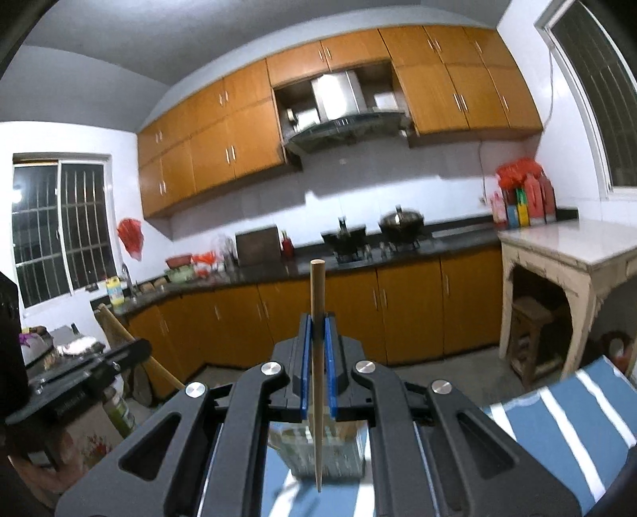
**Who's farther from the camera here, pixel 204,313 or pixel 301,289?
(A) pixel 301,289
(B) pixel 204,313**
B

**Who's farther from the camera here, pixel 239,107 or pixel 264,214?
(A) pixel 264,214
(B) pixel 239,107**
A

**Who's farther from the camera here, pixel 199,252 or pixel 432,254?
(A) pixel 199,252
(B) pixel 432,254**
A

**Checking: how far is pixel 172,236 from my camera right now?
(A) 0.50 m
(B) 2.41 m
(C) 1.10 m
(D) 0.23 m**
B

**In three-dimensional space, how far apart are pixel 204,313 and pixel 301,289?
(A) 1.49 m
(B) 0.85 m
(C) 2.60 m**
B

